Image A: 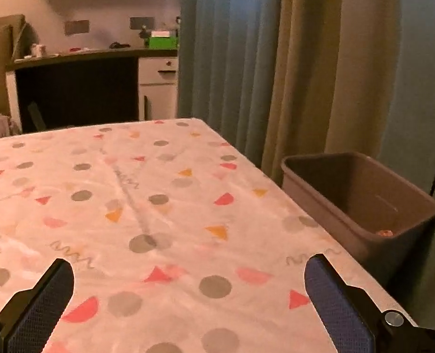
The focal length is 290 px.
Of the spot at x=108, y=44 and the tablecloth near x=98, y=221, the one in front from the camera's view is the tablecloth near x=98, y=221.
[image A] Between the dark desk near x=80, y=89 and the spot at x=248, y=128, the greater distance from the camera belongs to the dark desk near x=80, y=89.
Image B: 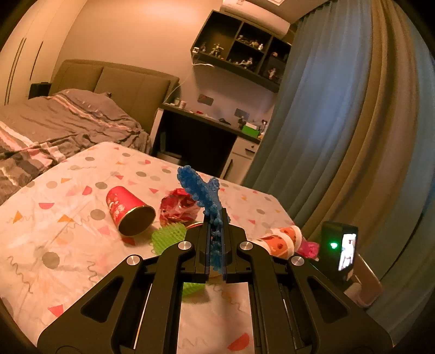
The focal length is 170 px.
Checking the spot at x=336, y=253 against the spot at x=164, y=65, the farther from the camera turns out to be the spot at x=164, y=65.
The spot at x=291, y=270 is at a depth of 5.7 cm.
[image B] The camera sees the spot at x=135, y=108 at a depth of 139.6 cm.
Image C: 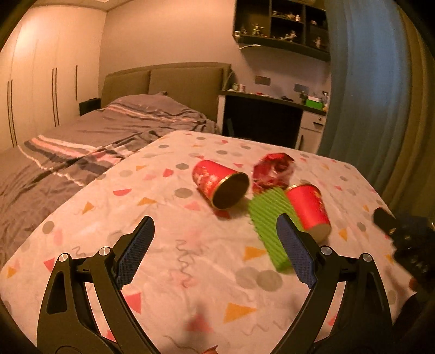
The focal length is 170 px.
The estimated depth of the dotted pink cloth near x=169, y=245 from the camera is 19.8 cm.
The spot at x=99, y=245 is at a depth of 17.2 cm.
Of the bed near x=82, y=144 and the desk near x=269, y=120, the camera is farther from the desk.
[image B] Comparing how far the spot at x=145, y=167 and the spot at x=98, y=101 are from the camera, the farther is the spot at x=98, y=101.
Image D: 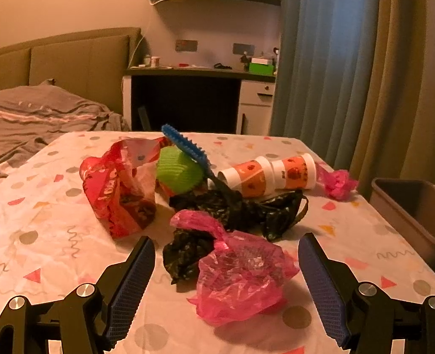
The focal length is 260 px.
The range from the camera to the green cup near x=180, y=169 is 34.4 cm.
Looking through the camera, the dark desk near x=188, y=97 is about 167.2 cm away.
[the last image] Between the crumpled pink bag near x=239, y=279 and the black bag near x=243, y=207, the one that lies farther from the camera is the black bag.
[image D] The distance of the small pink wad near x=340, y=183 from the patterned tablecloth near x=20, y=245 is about 54.5 cm.
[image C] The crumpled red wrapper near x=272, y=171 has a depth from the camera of 27.6 cm.
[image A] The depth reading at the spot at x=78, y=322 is 20.7 cm.
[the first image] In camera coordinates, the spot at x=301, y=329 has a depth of 22.9 cm.
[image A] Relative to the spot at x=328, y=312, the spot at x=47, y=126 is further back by 147.5 cm.
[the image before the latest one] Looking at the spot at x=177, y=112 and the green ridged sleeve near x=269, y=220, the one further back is the spot at x=177, y=112.
